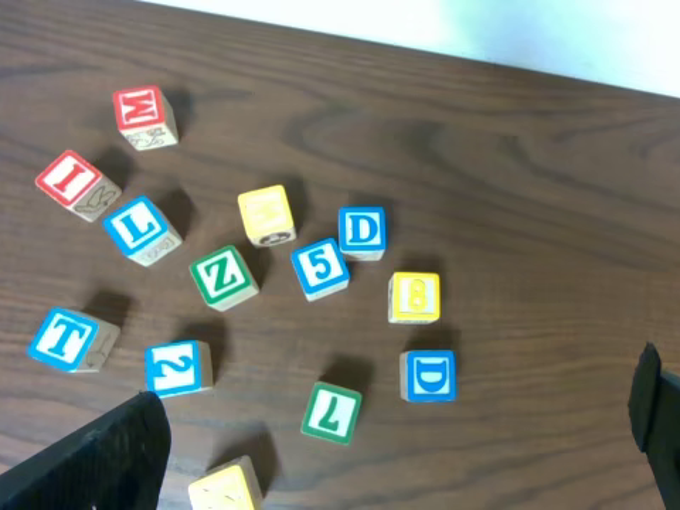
<question>To approach the block at column 74, row 183 from the side away from the green-edged cube at column 329, row 422, do I come in from the left or right, in the camera view?</question>
<answer>left</answer>
<question>If you scanned the image starting at its right edge, which would you reach last, the green-edged cube at column 329, row 422 or the block at column 74, row 183?</question>
<answer>the block</answer>
